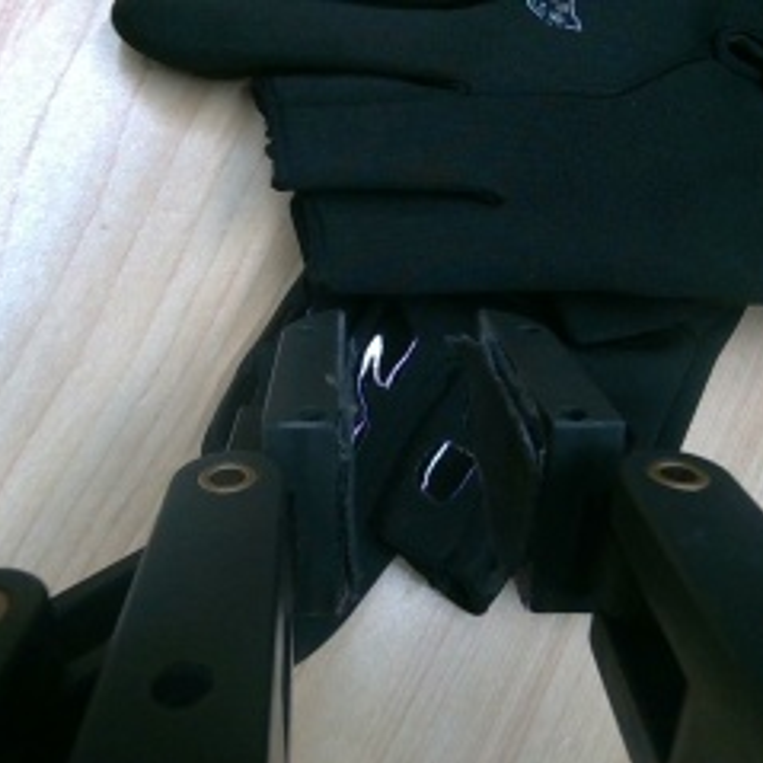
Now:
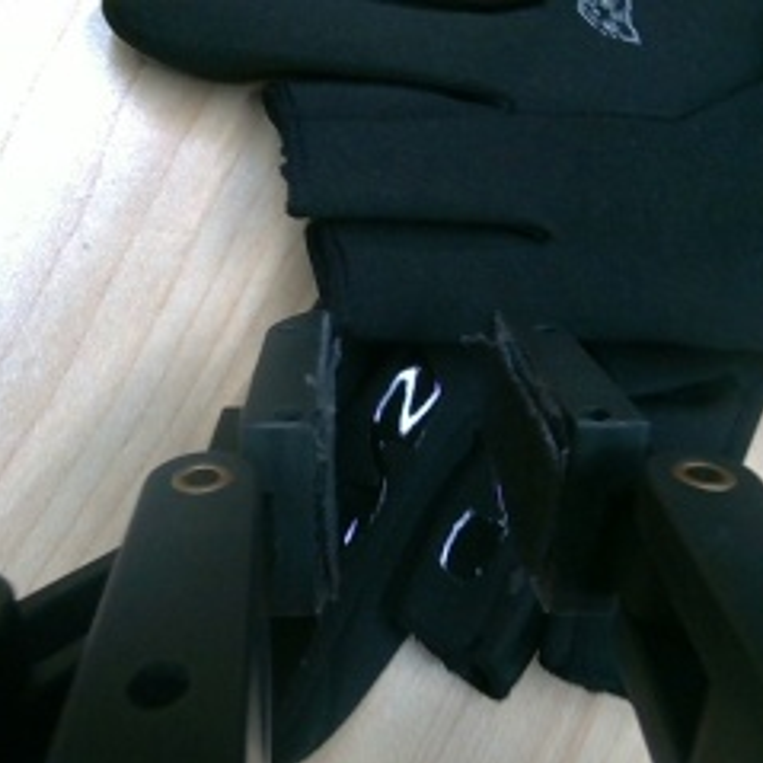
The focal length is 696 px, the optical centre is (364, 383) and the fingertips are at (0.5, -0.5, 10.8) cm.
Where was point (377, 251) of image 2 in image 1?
[350, 217]
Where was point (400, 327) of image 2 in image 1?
[374, 282]
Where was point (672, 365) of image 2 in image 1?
[624, 314]
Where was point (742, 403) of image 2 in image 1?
[696, 349]
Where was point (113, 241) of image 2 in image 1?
[127, 221]
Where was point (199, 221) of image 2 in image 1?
[202, 202]
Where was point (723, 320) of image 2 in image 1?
[665, 267]
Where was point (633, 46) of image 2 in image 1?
[576, 33]
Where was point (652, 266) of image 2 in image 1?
[599, 222]
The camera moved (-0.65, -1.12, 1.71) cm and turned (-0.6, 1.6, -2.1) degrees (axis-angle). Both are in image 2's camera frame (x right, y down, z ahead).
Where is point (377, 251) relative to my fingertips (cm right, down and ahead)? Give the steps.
Same point in image 1: (350, 217)
Lens distortion: small
With the camera's turn undone = (350, 217) rotated by (0.6, -1.6, 2.1) degrees = (337, 208)
Shift in y = 208 − 251 = -43 px
Pixels from centre = 208 − 383 = -175 px
Depth = (focal length × move down − pixels from centre × move ahead) / shift = (696 × (-1.12) − (-175) × 1.71) / (-43) = (-779.52 − (-299.25)) / (-43) = -480.27 / (-43) = 11.2 cm
Right of the camera = (x − centre x) × depth / focal length = (377 − 364) × 11.2 / 696 = 0.2 cm
Down from the camera = (y − centre y) × depth / focal length = (251 − 383) × 11.2 / 696 = -2.1 cm
From the fingertips = (right, down, depth) − fingertips = (0.2, -2.1, 11.2) − (0.5, -0.5, 10.8) = (-0.3, -1.6, 0.4) cm
Between the fingers? maybe
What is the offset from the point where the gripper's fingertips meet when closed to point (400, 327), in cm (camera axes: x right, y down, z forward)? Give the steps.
Same point in image 1: (374, 282)
Lens distortion: small
With the camera's turn undone = (374, 282) rotated by (0.6, -1.6, 2.1) degrees = (358, 275)
Shift in y = 275 − 327 = -52 px
Pixels from centre = 275 − 383 = -108 px
Depth = (focal length × move down − pixels from centre × move ahead) / shift = (696 × (-1.12) − (-108) × 1.71) / (-52) = (-779.52 − (-184.68)) / (-52) = -594.84 / (-52) = 11.4 cm
Right of the camera = (x − centre x) × depth / focal length = (400 − 364) × 11.4 / 696 = 0.6 cm
Down from the camera = (y − centre y) × depth / focal length = (327 − 383) × 11.4 / 696 = -0.9 cm
From the fingertips = (right, down, depth) − fingertips = (0.6, -0.9, 11.4) − (0.5, -0.5, 10.8) = (0.1, -0.4, 0.6) cm
Between the fingers? maybe
